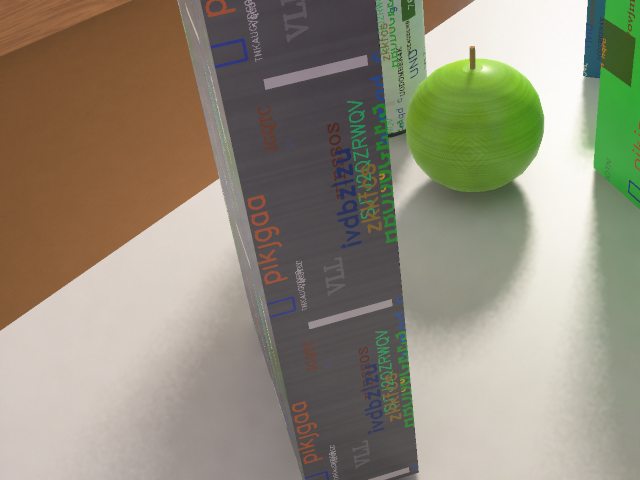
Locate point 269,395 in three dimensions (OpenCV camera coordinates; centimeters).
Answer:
(-1.9, 5.8, 32.4)

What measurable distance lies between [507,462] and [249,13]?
17.8 cm

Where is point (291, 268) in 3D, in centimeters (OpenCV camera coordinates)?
(-0.7, 0.7, 22.4)

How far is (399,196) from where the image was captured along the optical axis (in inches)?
16.39

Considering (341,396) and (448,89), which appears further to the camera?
(448,89)

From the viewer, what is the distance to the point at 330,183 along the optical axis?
0.213 m

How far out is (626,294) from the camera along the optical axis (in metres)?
0.343

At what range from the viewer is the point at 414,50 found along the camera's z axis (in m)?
0.435

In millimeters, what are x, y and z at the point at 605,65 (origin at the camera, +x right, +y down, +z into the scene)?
(125, -76, 378)

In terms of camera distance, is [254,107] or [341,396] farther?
[341,396]

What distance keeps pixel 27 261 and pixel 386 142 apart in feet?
5.281

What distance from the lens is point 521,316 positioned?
0.341 m

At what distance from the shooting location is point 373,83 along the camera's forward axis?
0.200m

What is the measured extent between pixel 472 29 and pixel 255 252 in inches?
14.95

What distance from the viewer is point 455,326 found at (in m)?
0.341

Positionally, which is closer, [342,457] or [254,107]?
[254,107]

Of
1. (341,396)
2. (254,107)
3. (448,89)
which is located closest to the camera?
(254,107)

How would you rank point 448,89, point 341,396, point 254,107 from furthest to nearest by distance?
point 448,89, point 341,396, point 254,107

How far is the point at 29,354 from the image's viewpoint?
0.360 m

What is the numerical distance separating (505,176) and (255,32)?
0.224m

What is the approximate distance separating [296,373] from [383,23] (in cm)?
22.6

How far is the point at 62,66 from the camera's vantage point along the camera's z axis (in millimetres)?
2434
